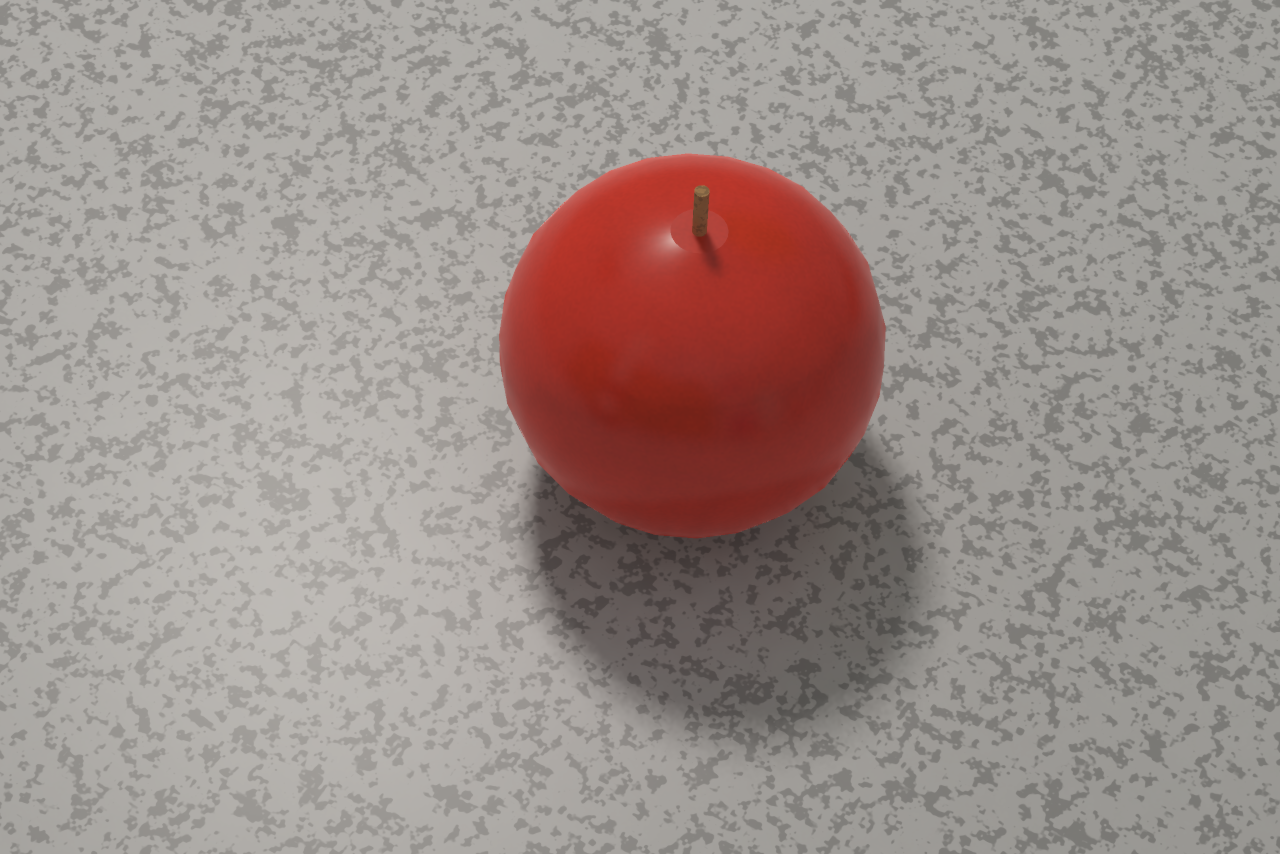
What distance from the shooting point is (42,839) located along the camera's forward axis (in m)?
0.489

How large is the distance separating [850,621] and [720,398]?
5.8cm

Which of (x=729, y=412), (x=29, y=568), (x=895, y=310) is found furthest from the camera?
(x=895, y=310)

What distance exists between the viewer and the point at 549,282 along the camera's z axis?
49.5cm

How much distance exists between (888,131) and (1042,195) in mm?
34

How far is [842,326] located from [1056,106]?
0.401 ft

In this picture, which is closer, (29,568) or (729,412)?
(729,412)

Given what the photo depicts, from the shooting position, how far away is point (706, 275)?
0.485 m

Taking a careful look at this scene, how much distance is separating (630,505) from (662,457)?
0.58 inches

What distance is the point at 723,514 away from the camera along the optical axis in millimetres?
498

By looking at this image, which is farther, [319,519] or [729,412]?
[319,519]

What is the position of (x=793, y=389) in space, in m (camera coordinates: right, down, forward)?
(0.025, -0.006, 0.486)

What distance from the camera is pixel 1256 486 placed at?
53.8 centimetres

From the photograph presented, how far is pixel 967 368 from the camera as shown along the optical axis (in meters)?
0.553

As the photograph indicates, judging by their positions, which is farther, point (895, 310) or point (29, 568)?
point (895, 310)

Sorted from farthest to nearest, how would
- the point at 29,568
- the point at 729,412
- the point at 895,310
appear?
1. the point at 895,310
2. the point at 29,568
3. the point at 729,412

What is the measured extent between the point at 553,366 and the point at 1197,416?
5.17 inches

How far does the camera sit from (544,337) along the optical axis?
493 millimetres

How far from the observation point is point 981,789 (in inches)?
19.65

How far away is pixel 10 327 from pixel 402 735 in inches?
4.62

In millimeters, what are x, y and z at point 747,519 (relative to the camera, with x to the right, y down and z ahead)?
(18, 16, 503)

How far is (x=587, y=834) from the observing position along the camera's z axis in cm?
49.2

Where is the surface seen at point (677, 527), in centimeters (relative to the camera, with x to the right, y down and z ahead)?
(0.6, 1.7, 50.4)
